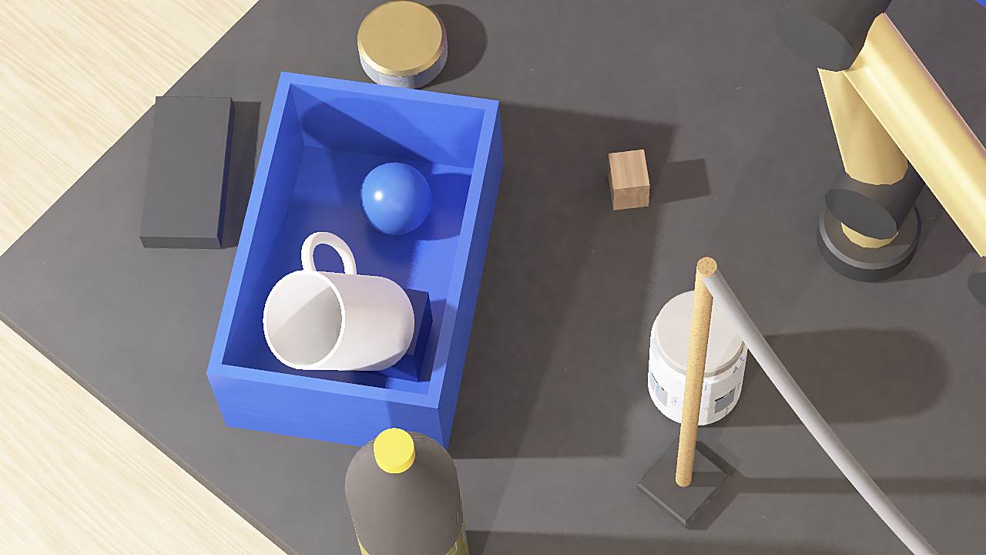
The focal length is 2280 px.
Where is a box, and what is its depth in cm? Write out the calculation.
Position in the image: (187, 173)
Opposite edges: (147, 168), (228, 176)
Size in the image = √((228 − 147)² + (176 − 168)²) = 81 px
True size ≈ 7.7 cm
Distance = focal length × true size ÷ size in the image = 2280 × 7.7 ÷ 81 = 216.7 cm
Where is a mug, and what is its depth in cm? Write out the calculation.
Position in the image: (317, 316)
Opposite edges: (306, 368), (369, 276)
Size in the image = √((369 − 306)² + (368 − 276)²) = 112 px
True size ≈ 9.5 cm
Distance = focal length × true size ÷ size in the image = 2280 × 9.5 ÷ 112 = 193.4 cm
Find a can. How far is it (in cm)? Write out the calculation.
Position in the image: (402, 44)
Opposite edges: (357, 44), (447, 44)
Size in the image = 447 − 357 = 90 px
True size ≈ 8.5 cm
Distance = focal length × true size ÷ size in the image = 2280 × 8.5 ÷ 90 = 215.3 cm
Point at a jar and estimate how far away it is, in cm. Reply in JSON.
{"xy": [675, 358], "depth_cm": 192.5}
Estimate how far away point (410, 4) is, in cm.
218.4
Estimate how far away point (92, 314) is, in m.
2.095
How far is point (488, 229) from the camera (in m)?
2.101
